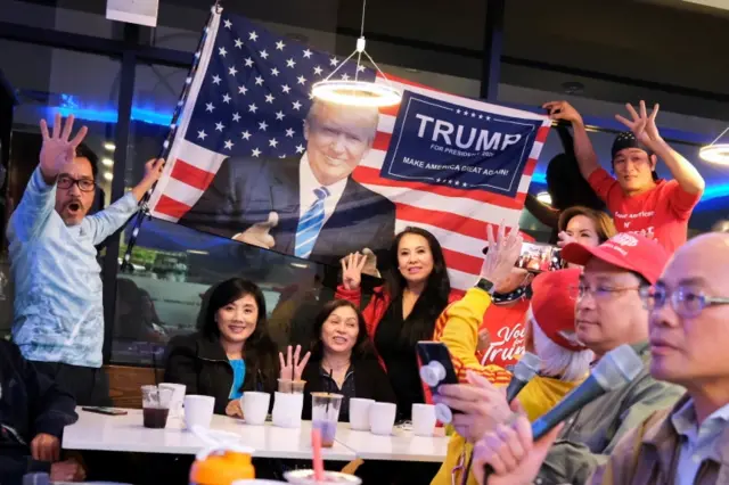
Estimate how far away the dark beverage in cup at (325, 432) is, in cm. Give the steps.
Edge pixels: (325, 418), (325, 447)
Physical span ≈ 10.8 cm
Span in pixels = 447 - 418 = 29 px
Focal length ≈ 840 px
Depth = focal length * physical span / span in pixels = 840 * 10.8 / 29 = 312.8 cm
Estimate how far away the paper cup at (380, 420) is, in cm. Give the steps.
Edge pixels: (382, 402), (382, 435)
Physical span ≈ 14.1 cm
Span in pixels = 435 - 402 = 33 px
Depth = focal length * physical span / span in pixels = 840 * 14.1 / 33 = 358.9 cm
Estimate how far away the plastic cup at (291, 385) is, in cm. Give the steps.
Edge pixels: (278, 385), (304, 387)
Physical span ≈ 11.6 cm
Span in pixels = sqrt((304 - 278)^2 + (387 - 385)^2) = 26 px
Depth = focal length * physical span / span in pixels = 840 * 11.6 / 26 = 374.8 cm
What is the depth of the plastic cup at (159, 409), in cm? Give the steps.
Edge pixels: (156, 385), (156, 428)
Physical span ≈ 16.4 cm
Span in pixels = 428 - 385 = 43 px
Depth = focal length * physical span / span in pixels = 840 * 16.4 / 43 = 320.4 cm
